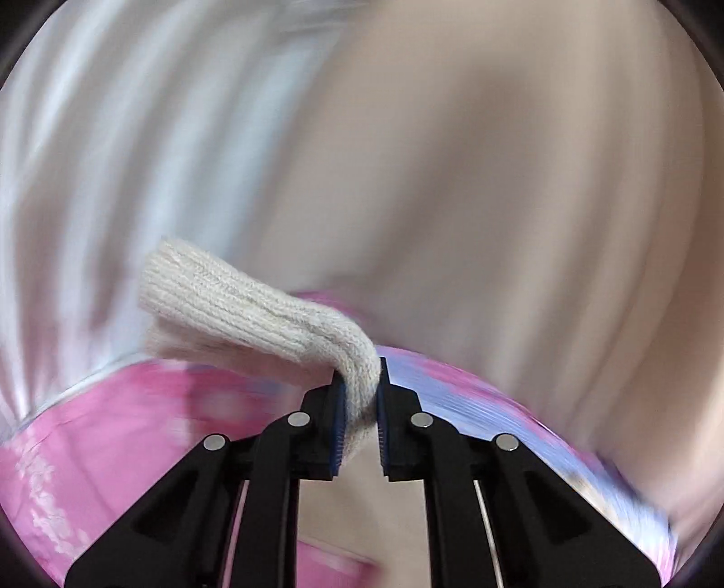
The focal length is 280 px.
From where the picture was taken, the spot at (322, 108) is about 24 cm away.
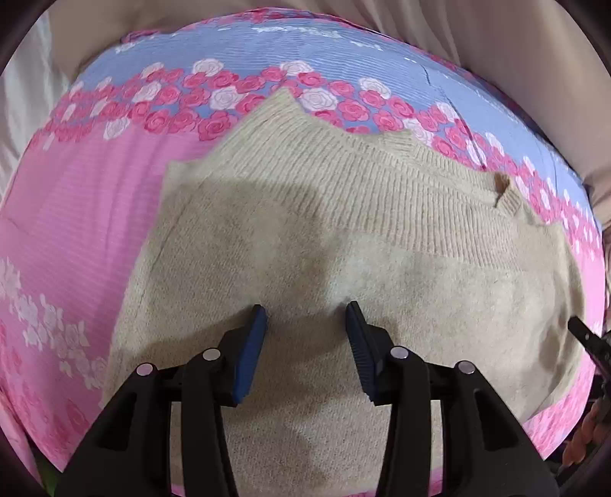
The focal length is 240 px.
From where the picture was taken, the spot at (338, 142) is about 16 cm away.
